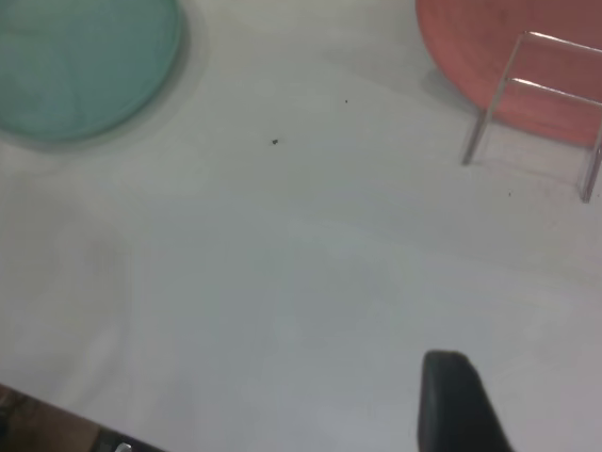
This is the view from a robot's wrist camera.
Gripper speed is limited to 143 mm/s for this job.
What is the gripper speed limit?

143 mm/s

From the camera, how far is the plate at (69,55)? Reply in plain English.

Close to 0.593 m.

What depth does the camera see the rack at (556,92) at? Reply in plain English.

Its depth is about 0.474 m.

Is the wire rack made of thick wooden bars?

No, its bars are thin and metallic.

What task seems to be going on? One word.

Racking

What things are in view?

A teal plate, a reddish plate, a wire rack and a dark gripper finger are in view on a white table.

